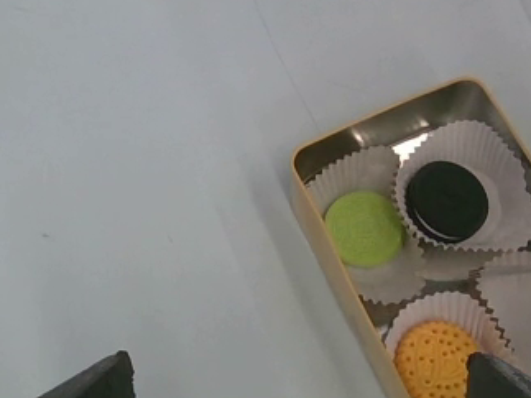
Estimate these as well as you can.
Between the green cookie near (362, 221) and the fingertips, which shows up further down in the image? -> In the image, the fingertips appear further down.
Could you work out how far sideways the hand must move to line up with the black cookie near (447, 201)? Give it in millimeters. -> It's 80 mm to the right.
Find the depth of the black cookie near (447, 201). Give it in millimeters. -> 350 mm from the camera.
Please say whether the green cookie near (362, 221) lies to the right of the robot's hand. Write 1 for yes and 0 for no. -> 1
